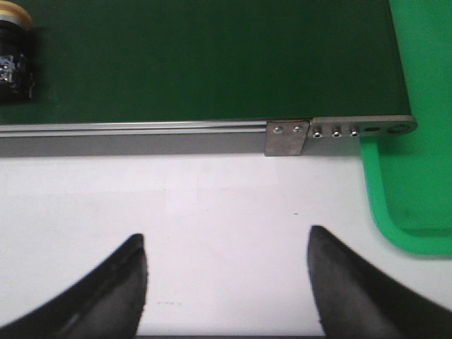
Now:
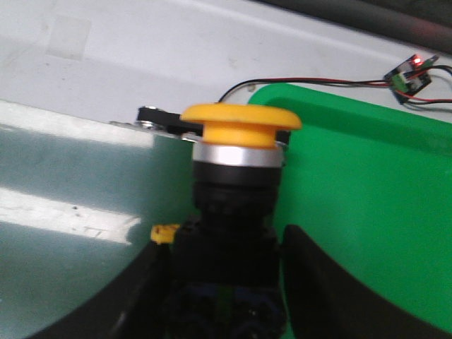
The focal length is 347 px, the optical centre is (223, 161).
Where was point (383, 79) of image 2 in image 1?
out of view
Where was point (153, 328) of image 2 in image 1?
on the gripper
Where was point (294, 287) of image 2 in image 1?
on the gripper
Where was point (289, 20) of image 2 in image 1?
out of view
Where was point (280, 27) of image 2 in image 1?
out of view
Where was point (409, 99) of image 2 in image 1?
out of view
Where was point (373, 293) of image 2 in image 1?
on the gripper
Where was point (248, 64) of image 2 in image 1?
out of view
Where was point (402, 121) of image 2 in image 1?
out of view
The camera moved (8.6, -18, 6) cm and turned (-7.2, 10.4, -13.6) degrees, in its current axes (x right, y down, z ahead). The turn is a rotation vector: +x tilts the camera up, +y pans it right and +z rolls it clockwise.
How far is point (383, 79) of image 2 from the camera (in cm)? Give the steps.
Same point in image 1: out of view, so can't triangulate
Depth by eye ~ 36.6 cm
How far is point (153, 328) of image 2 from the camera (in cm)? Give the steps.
Same point in image 1: it moves with the camera, so can't triangulate
Depth by eye ~ 6.4 cm
